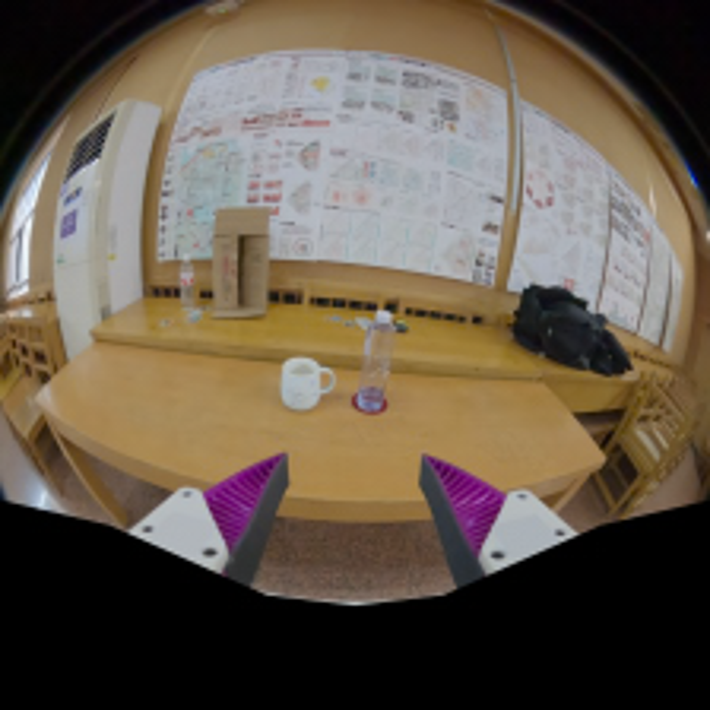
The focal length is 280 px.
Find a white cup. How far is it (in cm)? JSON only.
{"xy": [302, 391], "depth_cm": 58.4}
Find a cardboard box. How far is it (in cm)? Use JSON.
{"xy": [239, 242], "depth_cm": 91.4}
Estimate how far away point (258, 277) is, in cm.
100.7
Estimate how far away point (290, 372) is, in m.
0.620
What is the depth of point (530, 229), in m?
1.077
